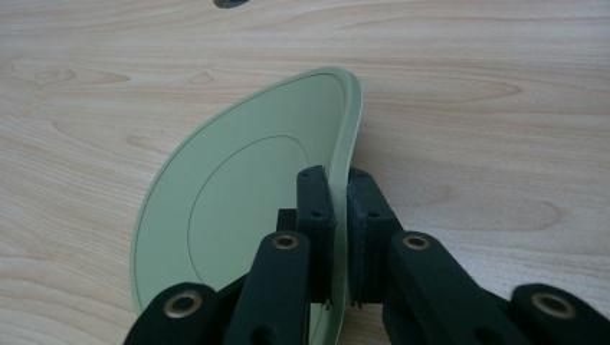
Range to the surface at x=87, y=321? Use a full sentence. Measured from the camera, the surface at x=87, y=321 is 6.7 inches away.
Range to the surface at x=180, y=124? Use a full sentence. Measured from the camera, the surface at x=180, y=124 is 8.5 inches away.
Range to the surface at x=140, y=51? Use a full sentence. Measured from the camera, the surface at x=140, y=51 is 10.7 inches away.
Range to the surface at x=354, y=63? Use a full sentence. Measured from the camera, the surface at x=354, y=63 is 7.7 inches away.
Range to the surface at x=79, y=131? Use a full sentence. Measured from the camera, the surface at x=79, y=131 is 9.7 inches away.
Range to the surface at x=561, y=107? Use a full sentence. Measured from the camera, the surface at x=561, y=107 is 5.8 inches away.
